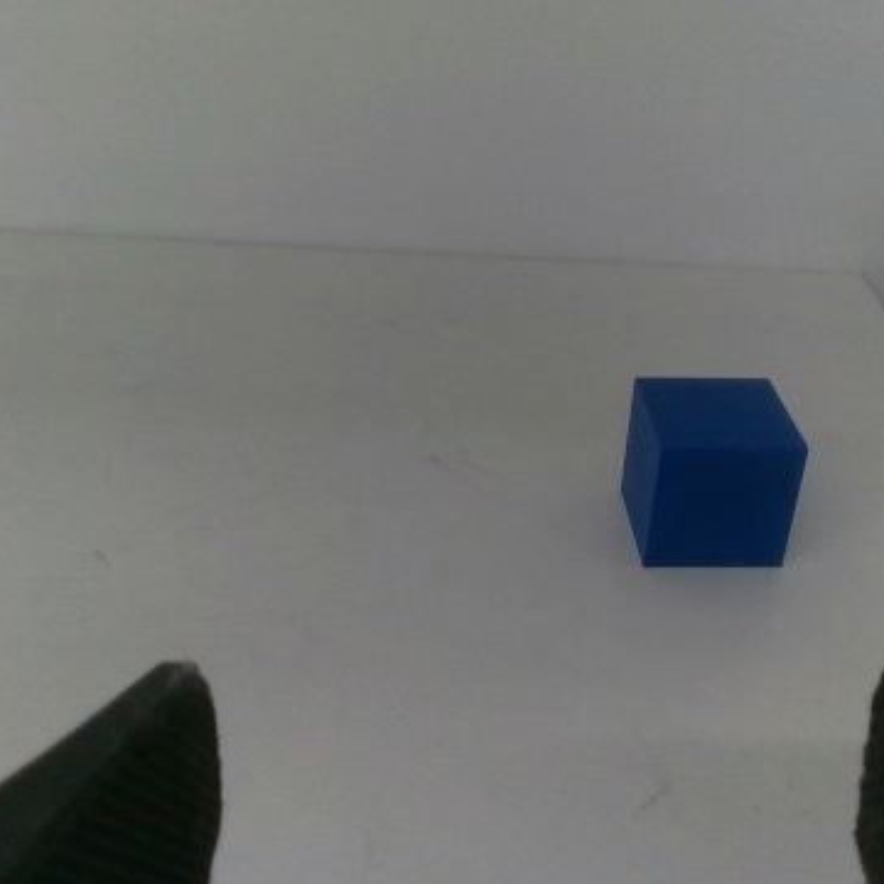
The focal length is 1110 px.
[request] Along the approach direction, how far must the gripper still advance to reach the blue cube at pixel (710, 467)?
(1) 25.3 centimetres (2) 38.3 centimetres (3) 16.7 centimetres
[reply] 1
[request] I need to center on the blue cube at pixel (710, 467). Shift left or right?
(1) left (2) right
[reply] 2
